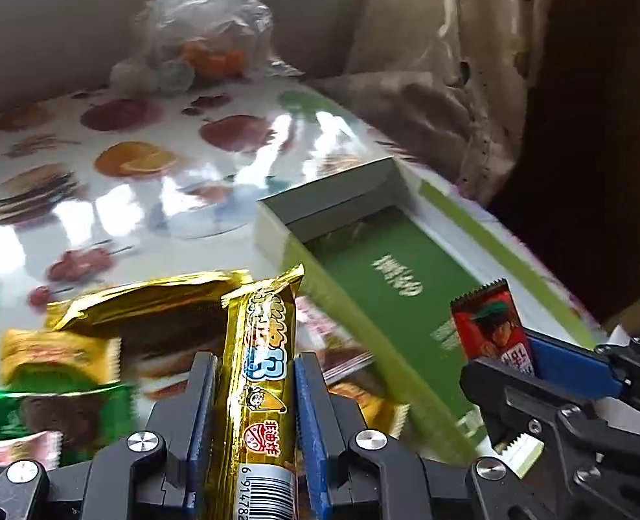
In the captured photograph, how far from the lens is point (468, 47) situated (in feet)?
1.896

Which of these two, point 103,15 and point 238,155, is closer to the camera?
point 238,155

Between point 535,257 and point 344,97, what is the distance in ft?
1.526

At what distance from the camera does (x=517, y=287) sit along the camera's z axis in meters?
0.292

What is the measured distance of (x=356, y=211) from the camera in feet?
1.102

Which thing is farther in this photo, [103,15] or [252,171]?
[103,15]

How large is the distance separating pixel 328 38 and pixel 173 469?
78.0cm

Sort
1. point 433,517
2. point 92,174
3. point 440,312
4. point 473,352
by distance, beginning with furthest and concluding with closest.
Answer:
point 92,174 > point 440,312 > point 473,352 > point 433,517

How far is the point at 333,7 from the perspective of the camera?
655 millimetres

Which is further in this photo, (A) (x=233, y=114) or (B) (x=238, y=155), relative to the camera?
(A) (x=233, y=114)

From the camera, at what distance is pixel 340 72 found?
754 millimetres

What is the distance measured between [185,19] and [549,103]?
2.305 feet

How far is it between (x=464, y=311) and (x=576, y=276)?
0.934 metres

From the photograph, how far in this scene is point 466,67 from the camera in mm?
589

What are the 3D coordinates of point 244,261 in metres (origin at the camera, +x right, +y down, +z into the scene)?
(-0.054, 0.001, 0.281)

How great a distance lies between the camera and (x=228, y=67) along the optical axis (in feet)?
1.542

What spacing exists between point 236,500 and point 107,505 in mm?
36

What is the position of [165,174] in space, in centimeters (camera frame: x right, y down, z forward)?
(-13.7, -7.8, 33.3)

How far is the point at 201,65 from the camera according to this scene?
1.473 feet

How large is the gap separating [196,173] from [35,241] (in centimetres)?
15.4

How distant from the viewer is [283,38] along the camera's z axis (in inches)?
24.97

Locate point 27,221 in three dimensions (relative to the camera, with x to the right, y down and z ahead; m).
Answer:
(-0.240, -0.033, 0.265)

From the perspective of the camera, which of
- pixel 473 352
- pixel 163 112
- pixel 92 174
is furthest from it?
pixel 163 112
